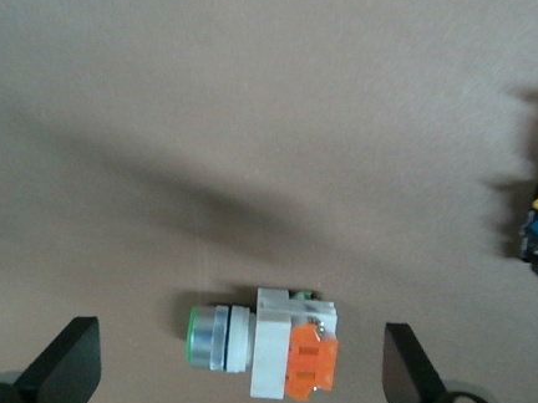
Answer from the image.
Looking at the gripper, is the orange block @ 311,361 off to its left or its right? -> right
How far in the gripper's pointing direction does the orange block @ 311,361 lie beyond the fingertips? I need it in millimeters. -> 31
